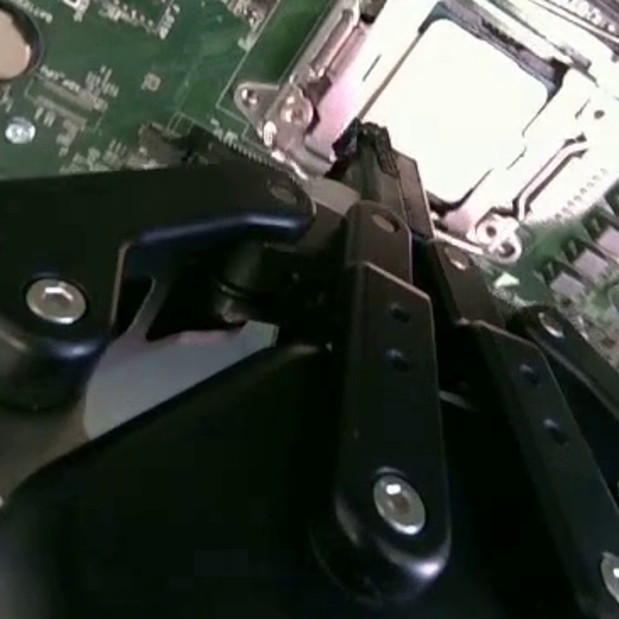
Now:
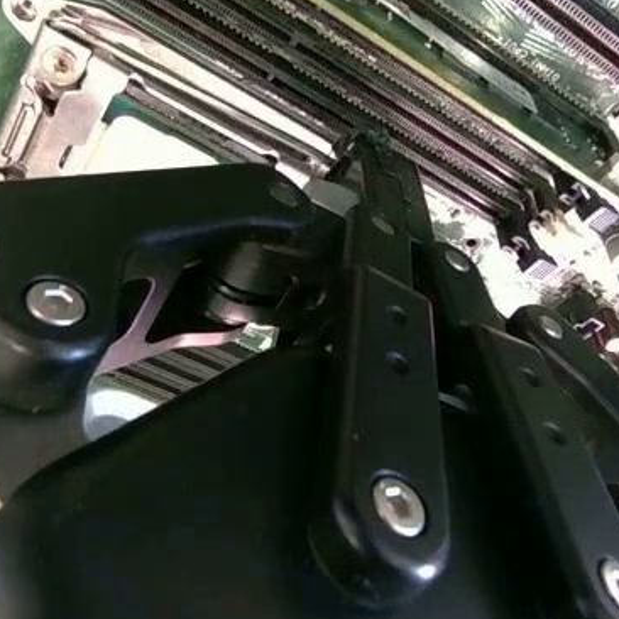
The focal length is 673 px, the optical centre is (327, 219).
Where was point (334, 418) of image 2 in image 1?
on the gripper
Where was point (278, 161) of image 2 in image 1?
[565, 71]
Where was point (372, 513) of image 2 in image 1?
on the gripper
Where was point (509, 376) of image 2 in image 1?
on the gripper
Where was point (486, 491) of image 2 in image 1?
on the gripper
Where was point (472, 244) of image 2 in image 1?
out of view
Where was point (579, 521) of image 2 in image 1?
on the gripper
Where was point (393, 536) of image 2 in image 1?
on the gripper
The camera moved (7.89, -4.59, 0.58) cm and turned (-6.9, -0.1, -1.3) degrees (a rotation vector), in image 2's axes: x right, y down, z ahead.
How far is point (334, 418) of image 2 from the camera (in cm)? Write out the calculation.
Same point in image 1: it moves with the camera, so can't triangulate
Depth by eye ≈ 7.4 cm
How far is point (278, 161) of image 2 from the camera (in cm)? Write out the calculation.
Same point in image 1: (565, 71)
Lens distortion: small
With the camera's turn undone = (565, 71) rotated by (6.9, 0.1, 1.3) degrees = (579, -11)
Parallax in x = 579 - 278 = 301 px
Pixels from centre = 579 - 327 = 252 px
Depth = (focal length · move right - pixels from centre · move ahead) / parallax = (673 · 7.89 - 252 · 0.58) / 301 = (5309.97 - 146.16) / 301 = 5163.81 / 301 = 17.2 cm
